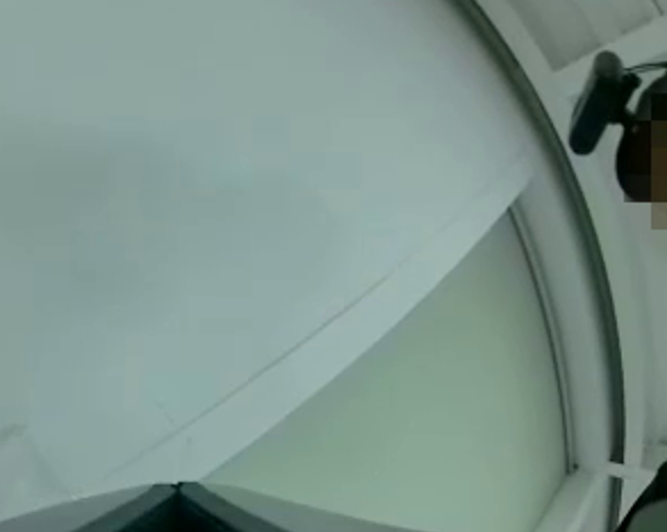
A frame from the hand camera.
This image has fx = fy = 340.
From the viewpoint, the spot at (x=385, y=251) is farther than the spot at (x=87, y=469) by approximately 41.3 centimetres.
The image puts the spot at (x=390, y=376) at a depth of 94.3 centimetres.
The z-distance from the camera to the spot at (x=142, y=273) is 45.7 centimetres.
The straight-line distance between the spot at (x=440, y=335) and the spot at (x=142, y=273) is 88.9 centimetres.
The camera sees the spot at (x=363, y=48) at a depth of 89.0 centimetres.
